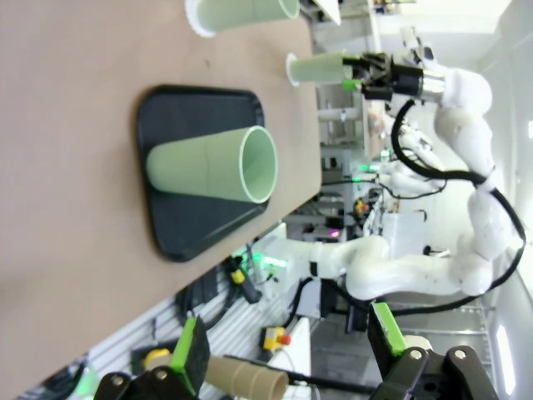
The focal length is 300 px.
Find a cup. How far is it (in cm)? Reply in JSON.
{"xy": [231, 164], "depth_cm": 30.6}
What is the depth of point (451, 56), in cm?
352.3
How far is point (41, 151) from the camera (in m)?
0.251
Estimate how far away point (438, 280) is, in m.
0.714
